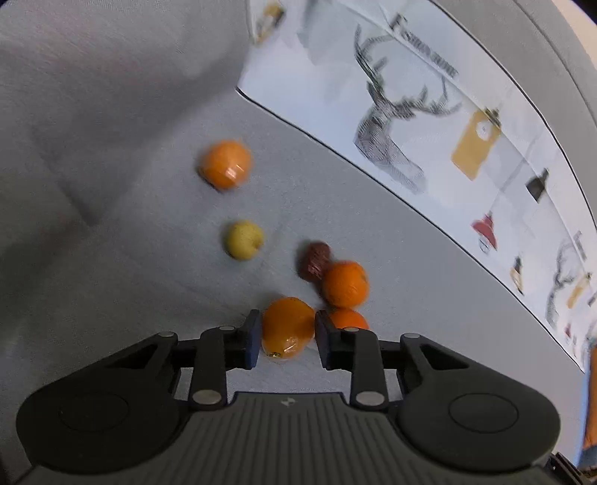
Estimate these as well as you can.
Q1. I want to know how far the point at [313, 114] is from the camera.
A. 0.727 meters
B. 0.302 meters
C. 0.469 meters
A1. B.

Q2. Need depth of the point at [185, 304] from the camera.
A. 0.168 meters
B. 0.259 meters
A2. A.

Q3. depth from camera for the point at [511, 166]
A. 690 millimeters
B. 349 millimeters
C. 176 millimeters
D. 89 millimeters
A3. B.

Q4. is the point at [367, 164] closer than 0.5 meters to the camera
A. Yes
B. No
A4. A.

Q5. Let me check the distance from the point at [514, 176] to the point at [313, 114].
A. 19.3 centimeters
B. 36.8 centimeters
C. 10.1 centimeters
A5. B.

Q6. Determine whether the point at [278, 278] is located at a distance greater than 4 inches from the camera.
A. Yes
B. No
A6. A.

